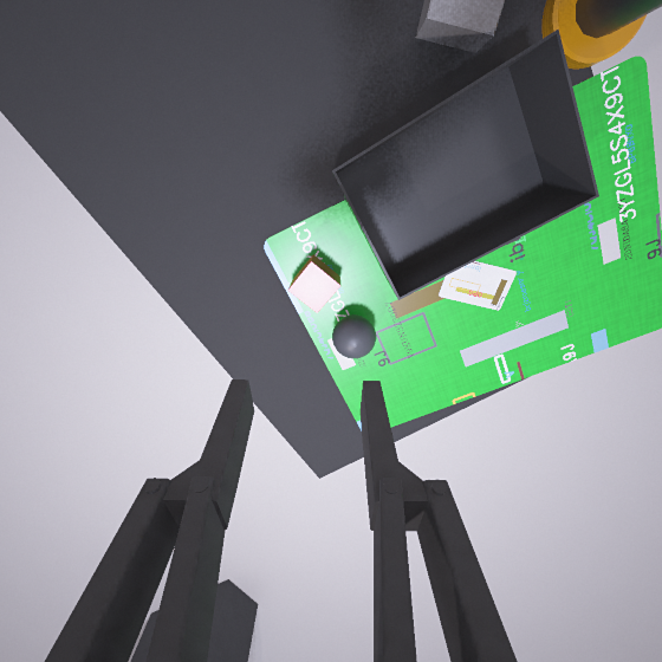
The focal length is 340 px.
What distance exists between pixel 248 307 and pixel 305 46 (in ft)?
0.96

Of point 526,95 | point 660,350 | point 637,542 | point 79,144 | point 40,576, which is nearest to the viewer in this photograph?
point 526,95

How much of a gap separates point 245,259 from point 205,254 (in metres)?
0.05

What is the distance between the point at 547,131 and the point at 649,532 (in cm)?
225.8

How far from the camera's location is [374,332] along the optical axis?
0.42 m

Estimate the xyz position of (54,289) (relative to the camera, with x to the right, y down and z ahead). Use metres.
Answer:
(-0.987, -0.150, 1.216)

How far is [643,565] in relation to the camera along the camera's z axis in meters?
1.78

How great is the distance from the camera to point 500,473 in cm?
154.1

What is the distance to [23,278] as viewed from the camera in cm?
120.1

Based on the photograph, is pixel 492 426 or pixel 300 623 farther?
pixel 300 623

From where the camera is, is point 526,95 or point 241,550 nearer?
point 526,95

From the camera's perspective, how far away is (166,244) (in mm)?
422

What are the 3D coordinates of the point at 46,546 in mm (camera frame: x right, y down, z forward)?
(-1461, 1109, 1749)

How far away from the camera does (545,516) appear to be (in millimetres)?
1645

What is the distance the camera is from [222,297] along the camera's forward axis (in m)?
0.45

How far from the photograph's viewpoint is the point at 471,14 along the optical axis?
299 millimetres

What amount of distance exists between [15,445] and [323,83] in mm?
1937

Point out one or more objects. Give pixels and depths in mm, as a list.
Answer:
- ball (354, 336): 409 mm
- bin (473, 170): 385 mm
- cube (315, 284): 395 mm
- card (478, 285): 439 mm
- block (459, 23): 302 mm
